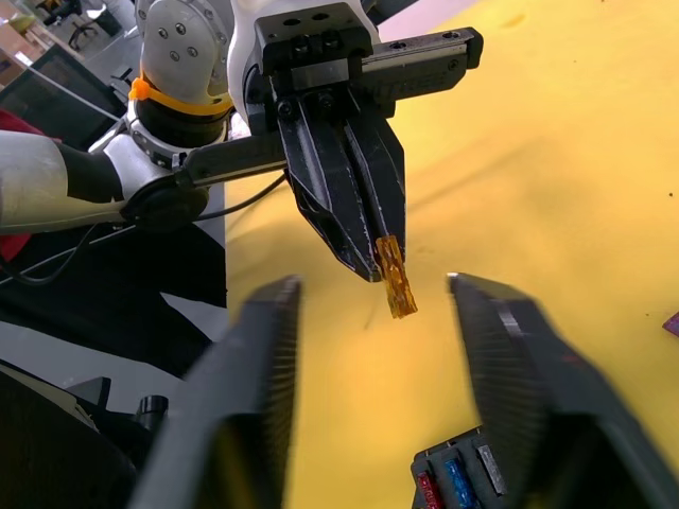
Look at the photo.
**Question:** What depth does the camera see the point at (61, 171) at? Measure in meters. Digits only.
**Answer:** 0.270

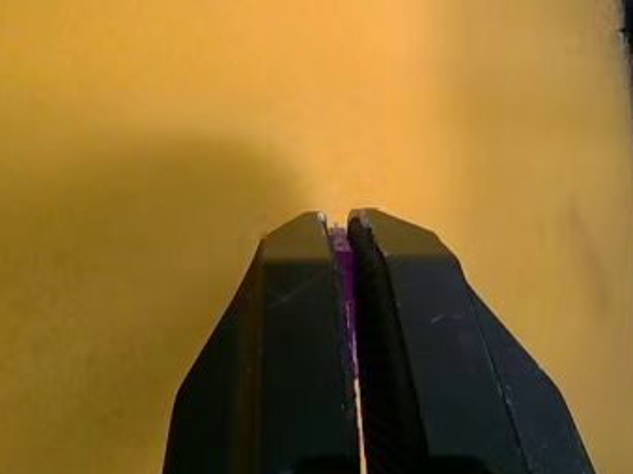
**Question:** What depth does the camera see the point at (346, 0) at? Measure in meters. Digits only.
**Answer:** 0.118

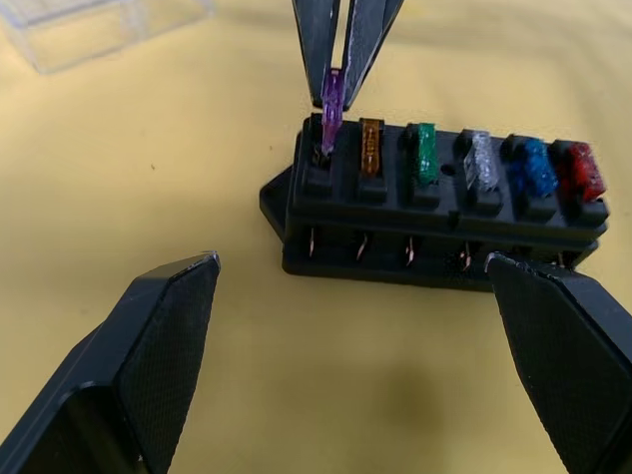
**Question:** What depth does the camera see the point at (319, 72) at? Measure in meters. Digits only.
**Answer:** 0.101

